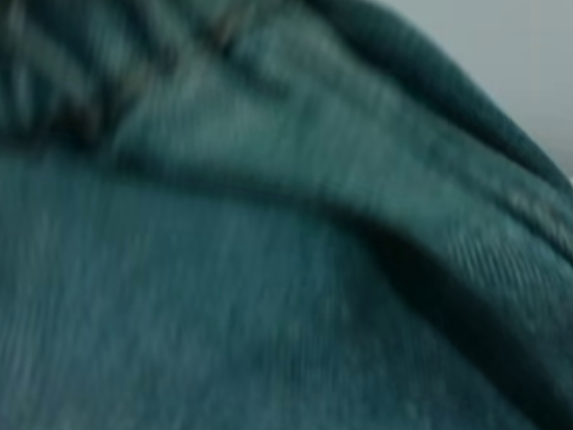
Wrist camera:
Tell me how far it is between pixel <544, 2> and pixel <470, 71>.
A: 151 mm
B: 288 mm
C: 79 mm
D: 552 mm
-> C
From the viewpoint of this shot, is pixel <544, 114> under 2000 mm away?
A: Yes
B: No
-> A
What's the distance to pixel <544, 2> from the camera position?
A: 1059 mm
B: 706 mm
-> B
